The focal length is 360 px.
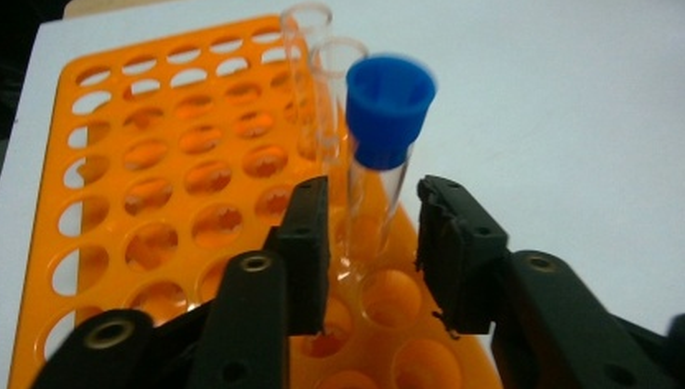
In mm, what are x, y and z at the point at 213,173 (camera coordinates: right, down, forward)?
(-51, -8, 142)

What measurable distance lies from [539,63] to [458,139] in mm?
102

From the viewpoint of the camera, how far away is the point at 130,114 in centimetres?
16.1

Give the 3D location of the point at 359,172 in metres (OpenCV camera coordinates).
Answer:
(0.004, -0.005, 0.083)

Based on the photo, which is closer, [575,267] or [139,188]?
[139,188]

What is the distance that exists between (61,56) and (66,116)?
0.161 m

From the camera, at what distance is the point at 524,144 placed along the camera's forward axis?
0.208 meters

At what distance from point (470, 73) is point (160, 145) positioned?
20.2 cm

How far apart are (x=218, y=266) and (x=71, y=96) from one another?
4.82 inches

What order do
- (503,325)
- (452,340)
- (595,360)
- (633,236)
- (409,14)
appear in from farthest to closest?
(409,14), (633,236), (452,340), (503,325), (595,360)

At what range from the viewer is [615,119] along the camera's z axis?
21.8 cm

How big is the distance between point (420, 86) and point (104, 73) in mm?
190

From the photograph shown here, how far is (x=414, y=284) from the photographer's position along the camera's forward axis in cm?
10.5

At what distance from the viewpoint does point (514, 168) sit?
19.7cm

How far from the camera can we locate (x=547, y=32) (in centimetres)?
27.6

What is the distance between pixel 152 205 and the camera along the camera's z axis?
0.138m

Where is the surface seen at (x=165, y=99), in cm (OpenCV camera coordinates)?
(-8.2, -4.4, 16.6)

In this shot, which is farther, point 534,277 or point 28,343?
point 28,343

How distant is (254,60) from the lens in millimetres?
183

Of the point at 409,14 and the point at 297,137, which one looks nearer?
the point at 297,137

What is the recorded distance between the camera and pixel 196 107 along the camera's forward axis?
0.164 m

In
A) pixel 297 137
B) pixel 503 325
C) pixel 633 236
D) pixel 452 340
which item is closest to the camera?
pixel 503 325

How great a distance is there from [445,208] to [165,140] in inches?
4.77
